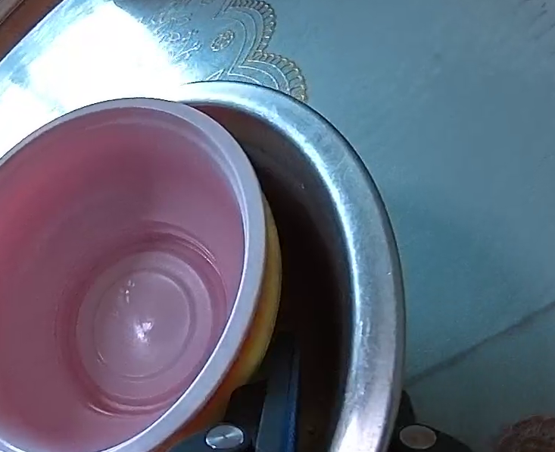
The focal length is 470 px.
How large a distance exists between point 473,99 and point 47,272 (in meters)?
0.192

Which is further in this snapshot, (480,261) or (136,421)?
(480,261)

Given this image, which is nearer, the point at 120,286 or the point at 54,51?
the point at 120,286

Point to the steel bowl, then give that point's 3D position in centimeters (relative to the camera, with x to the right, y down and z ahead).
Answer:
(372, 254), at (1.9, 0.6, 9.4)

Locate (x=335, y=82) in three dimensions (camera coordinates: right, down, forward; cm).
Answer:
(3.1, -7.8, 24.3)

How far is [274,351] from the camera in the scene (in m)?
0.104

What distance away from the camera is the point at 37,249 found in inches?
6.26

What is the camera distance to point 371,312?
8.7cm

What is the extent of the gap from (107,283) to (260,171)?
74mm

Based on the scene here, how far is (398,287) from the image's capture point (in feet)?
0.289

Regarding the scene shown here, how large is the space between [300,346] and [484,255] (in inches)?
3.37

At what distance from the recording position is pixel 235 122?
0.142m

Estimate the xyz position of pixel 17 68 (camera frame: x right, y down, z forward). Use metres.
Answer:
(-0.455, -0.267, 0.683)

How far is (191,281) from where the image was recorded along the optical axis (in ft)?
0.506

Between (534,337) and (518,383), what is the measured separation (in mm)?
16

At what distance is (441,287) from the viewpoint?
15.9 centimetres

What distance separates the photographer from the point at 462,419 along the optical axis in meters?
0.133

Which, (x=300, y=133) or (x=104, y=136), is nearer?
(x=300, y=133)
